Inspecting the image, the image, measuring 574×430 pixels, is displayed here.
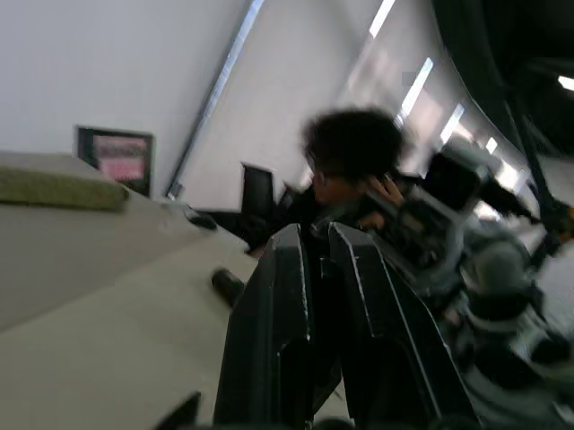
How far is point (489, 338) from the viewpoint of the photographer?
0.367m

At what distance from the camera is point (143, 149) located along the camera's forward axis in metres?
1.062

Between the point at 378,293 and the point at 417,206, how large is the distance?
236mm

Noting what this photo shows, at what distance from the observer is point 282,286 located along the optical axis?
0.064m

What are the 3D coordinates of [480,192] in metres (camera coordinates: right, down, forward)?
(0.144, -0.016, 0.264)

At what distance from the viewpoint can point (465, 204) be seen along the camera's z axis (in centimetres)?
26.3

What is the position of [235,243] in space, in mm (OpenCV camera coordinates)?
(-119, 67, 809)

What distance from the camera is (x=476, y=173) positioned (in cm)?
26.2

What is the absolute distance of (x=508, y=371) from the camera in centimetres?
35.2

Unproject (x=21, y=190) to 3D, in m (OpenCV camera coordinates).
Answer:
(-0.375, -0.033, 0.493)

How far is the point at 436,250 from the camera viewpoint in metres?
0.267

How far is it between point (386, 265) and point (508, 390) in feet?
1.248

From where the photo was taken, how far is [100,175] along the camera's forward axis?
2.541 ft

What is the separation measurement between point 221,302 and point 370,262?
0.470 metres

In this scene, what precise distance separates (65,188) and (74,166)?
233 millimetres

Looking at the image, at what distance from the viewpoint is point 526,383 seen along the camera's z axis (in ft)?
1.122
